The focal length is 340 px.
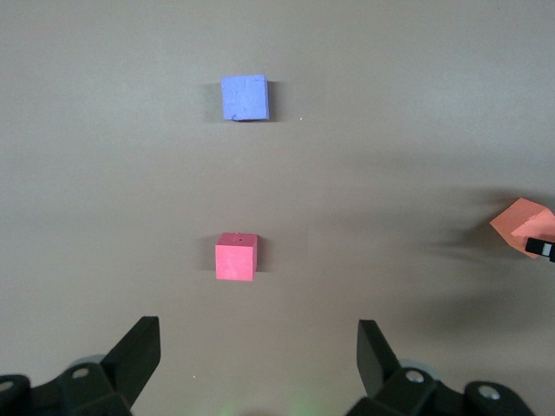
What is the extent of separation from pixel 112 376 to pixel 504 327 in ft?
2.264

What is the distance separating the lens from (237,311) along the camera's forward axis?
0.619 metres

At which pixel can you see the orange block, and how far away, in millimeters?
(519,224), 500 millimeters

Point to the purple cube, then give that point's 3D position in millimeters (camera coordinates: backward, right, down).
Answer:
[244,96], at (-470, -51, -161)

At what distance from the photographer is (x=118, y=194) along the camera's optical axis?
0.571 metres

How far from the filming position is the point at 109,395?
91 mm

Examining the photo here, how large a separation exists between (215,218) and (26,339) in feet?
1.507

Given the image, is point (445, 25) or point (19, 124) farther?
point (19, 124)

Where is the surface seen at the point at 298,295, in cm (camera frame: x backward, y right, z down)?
(-60.5, 3.3, 15.2)

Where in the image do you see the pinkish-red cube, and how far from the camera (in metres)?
[237, 257], 0.532 metres

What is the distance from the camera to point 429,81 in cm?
50.7

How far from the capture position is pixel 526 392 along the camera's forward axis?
63.4 centimetres

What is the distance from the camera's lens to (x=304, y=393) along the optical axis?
0.657 meters

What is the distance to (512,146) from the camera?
1.724ft

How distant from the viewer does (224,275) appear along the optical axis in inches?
21.29

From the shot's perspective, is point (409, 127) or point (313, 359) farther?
point (313, 359)

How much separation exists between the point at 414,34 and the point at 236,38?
264mm

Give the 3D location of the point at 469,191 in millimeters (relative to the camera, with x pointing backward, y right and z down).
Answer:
(-546, 310, -32)

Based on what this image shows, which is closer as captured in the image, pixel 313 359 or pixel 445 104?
pixel 445 104

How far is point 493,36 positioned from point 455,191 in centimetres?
23.2
